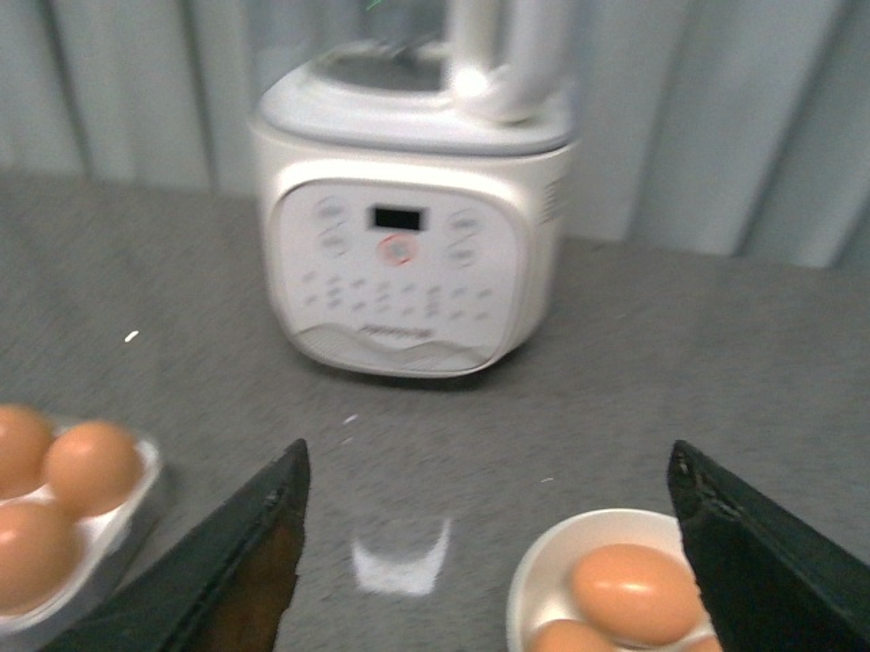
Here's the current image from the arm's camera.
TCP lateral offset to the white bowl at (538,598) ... 36 millimetres to the right
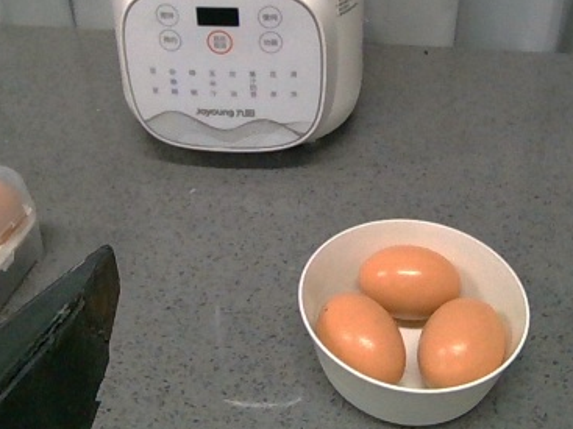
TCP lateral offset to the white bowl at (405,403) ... 36 millimetres to the right
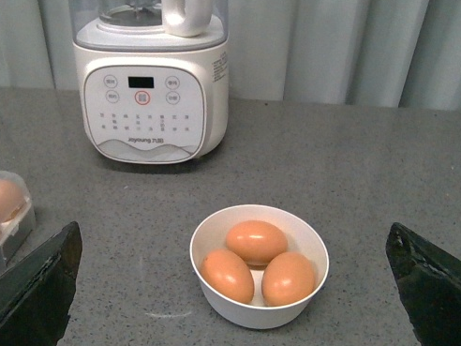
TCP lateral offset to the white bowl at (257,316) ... 39 millimetres to the right
